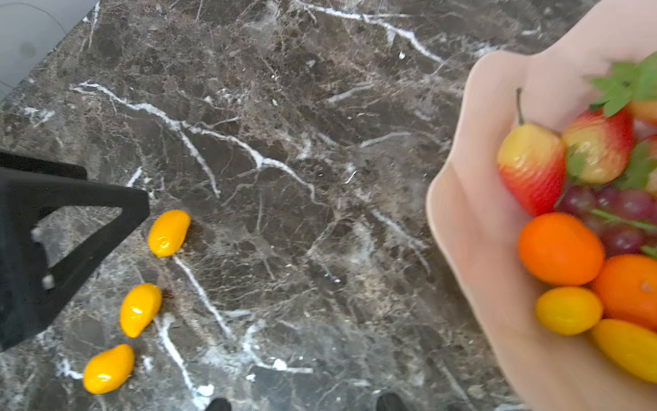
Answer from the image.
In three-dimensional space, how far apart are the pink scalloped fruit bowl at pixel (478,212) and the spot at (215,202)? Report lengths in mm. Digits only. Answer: 206
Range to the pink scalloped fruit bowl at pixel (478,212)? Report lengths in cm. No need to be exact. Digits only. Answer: 23
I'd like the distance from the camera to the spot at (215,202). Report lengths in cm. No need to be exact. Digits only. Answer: 29
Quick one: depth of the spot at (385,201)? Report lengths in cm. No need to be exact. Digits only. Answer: 27
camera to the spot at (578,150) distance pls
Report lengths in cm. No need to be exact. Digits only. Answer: 22
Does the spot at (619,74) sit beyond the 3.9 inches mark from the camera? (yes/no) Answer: Yes.
